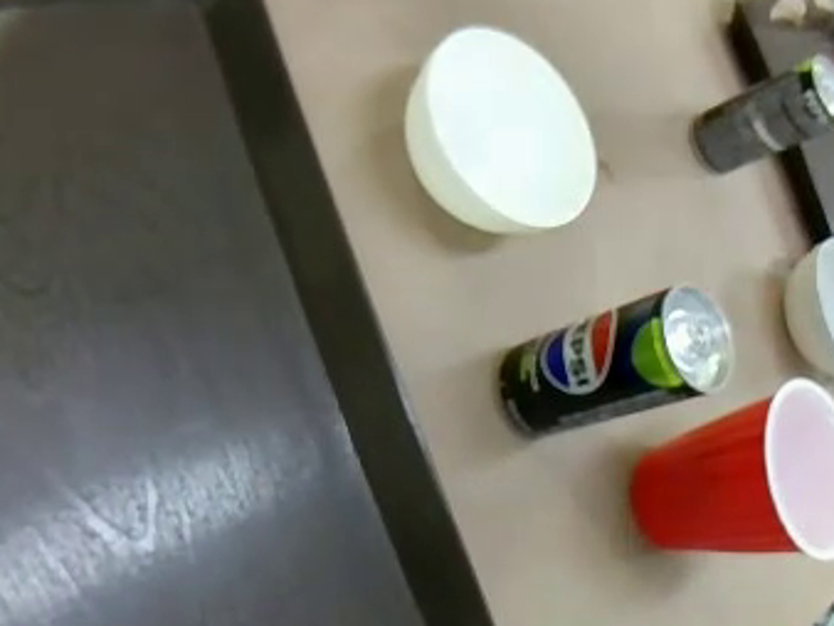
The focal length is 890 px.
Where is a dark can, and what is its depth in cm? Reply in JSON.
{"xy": [655, 351], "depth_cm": 39.1}
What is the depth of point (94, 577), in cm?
31.4
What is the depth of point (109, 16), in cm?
35.0
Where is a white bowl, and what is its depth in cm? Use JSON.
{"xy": [499, 141], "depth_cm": 46.7}
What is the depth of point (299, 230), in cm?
39.5
